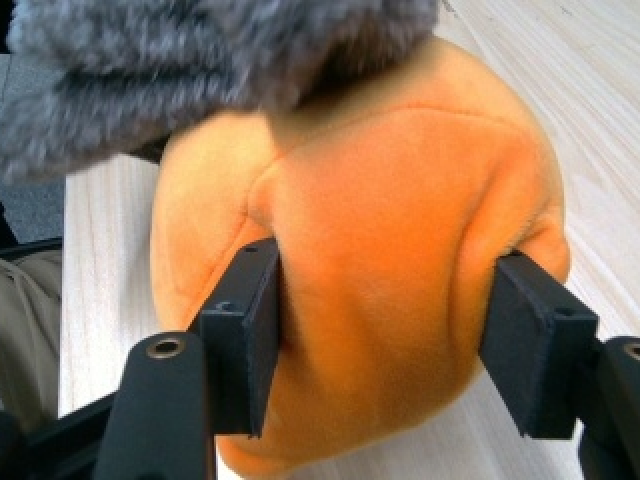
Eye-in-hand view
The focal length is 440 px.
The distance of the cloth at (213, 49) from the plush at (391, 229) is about 7 centimeters.
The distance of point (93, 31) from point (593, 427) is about 14 centimeters.
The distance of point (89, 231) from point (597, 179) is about 25 centimeters.
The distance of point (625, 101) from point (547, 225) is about 23 centimeters.
